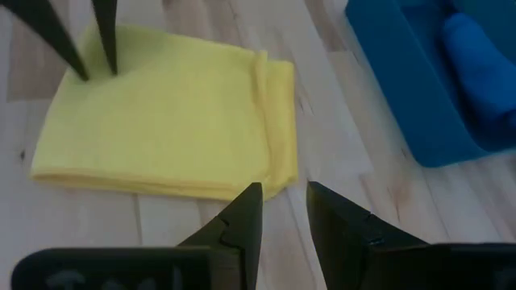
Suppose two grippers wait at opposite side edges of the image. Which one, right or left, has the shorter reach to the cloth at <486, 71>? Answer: Right.
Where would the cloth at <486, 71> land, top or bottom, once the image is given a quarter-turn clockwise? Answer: Bottom.
